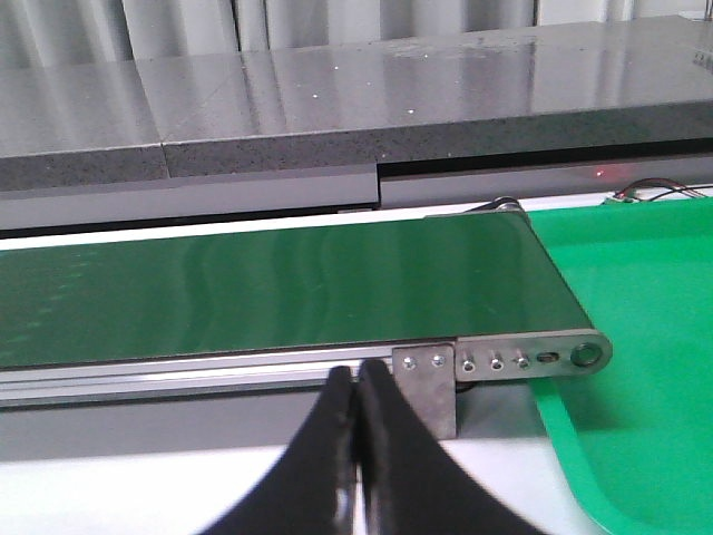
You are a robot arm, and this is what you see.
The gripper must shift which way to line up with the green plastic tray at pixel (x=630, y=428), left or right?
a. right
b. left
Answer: a
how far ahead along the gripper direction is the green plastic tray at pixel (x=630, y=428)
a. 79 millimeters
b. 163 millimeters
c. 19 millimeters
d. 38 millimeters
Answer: b
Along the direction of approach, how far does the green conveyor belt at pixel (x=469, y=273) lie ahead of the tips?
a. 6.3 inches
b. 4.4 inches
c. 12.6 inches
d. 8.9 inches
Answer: d
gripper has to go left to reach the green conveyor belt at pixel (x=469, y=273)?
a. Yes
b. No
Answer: b
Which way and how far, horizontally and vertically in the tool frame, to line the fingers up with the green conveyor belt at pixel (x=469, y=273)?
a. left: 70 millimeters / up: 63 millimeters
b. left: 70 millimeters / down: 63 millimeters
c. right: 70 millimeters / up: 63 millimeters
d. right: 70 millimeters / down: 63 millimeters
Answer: d
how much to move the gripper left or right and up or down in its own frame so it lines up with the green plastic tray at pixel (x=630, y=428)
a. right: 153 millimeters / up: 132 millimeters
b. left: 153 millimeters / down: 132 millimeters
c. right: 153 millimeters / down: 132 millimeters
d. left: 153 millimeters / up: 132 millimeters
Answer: c
